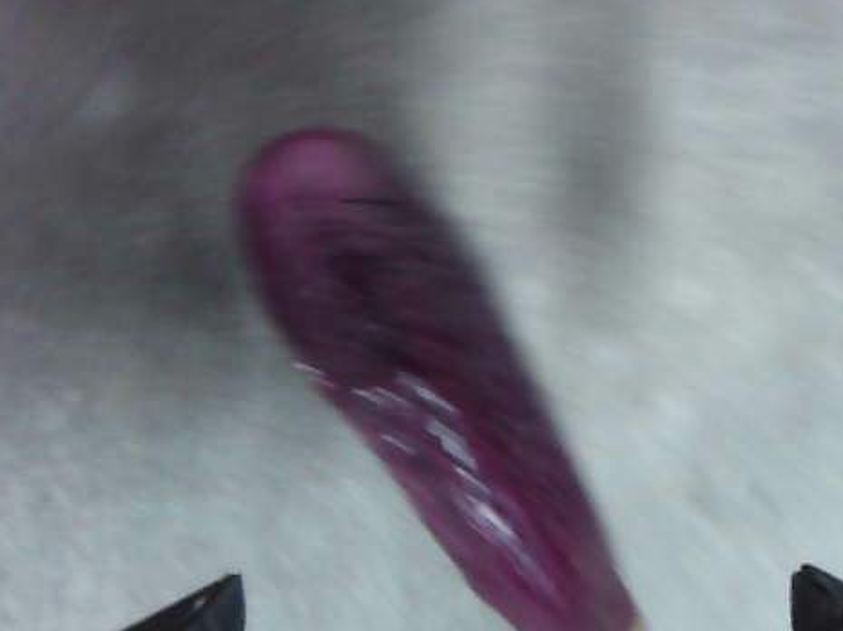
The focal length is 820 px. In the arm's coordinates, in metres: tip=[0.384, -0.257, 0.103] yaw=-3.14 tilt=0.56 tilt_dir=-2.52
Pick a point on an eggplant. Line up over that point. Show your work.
Eggplant: at (443, 421)
Spot straight below the gripper: (366, 523)
Gap right in the picture ≈ 0.007 m
Gap up in the picture ≈ 0.027 m
Picture right, in the arm's axes = (cos(yaw), sin(yaw)) = (cos(-3.14), sin(-3.14)) = (-1.000, -0.002)
Picture up, in the arm's axes = (-sin(yaw), cos(yaw)) = (0.002, -1.000)
Move = gap right · picture right + gap up · picture up = 0.007 · (-1.000, -0.002) + 0.027 · (0.002, -1.000) = (-0.007, -0.027) m
New position = tip + move = (0.384, -0.257) + (-0.007, -0.027) = (0.377, -0.284) m
Length of the move = √((-0.007)² + (-0.027)²) = 0.028 m
Already lined up (within 0.02 m)? 0.028 ≥ 0.02, so no
